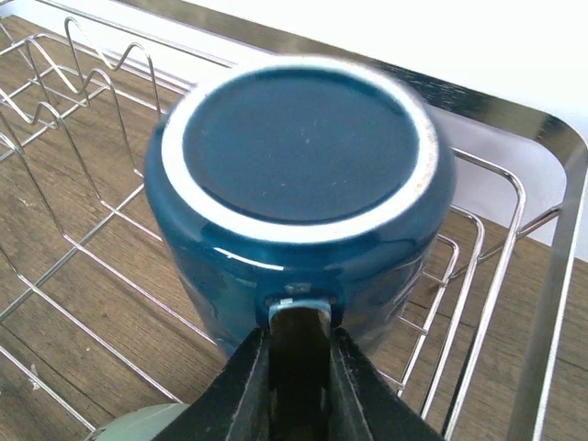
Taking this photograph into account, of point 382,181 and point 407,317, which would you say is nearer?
point 382,181

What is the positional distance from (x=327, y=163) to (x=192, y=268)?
0.126 feet

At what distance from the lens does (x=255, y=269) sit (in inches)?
2.86

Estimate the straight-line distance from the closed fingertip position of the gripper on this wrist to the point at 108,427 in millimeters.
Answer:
96

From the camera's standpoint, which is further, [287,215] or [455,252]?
[455,252]

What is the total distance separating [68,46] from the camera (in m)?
0.384

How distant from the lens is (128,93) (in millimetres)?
336

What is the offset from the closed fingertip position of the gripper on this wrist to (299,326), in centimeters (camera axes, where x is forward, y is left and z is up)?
(-1.7, 0.0, 1.1)

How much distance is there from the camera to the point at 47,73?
0.357m

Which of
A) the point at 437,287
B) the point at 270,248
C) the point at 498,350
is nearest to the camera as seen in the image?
the point at 270,248

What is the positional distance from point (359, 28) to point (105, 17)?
0.255 meters

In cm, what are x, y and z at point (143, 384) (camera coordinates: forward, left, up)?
(19.4, 8.1, -9.0)

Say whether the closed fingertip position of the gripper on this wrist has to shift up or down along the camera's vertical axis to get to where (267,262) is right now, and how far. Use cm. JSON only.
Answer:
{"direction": "up", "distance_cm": 2.6}

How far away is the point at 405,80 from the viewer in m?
0.168

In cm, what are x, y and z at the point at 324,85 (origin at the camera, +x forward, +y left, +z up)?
(9.4, -0.9, 3.5)

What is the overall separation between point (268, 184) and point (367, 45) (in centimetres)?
16.9

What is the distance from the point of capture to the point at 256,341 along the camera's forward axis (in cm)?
8.3

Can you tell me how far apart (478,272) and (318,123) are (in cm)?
18.9

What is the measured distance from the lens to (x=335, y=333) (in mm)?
88

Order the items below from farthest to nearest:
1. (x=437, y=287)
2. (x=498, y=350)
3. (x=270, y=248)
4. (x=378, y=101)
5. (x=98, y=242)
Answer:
(x=98, y=242)
(x=437, y=287)
(x=498, y=350)
(x=378, y=101)
(x=270, y=248)

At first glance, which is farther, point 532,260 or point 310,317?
point 532,260

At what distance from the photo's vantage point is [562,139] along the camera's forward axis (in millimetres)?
140

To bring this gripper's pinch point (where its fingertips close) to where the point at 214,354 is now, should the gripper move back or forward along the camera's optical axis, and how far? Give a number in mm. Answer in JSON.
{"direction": "forward", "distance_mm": 107}

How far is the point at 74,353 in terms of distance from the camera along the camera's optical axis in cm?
20.4

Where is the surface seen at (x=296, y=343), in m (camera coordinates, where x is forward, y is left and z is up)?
(0.079, -0.001, -0.027)

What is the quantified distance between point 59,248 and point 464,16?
28.0 cm
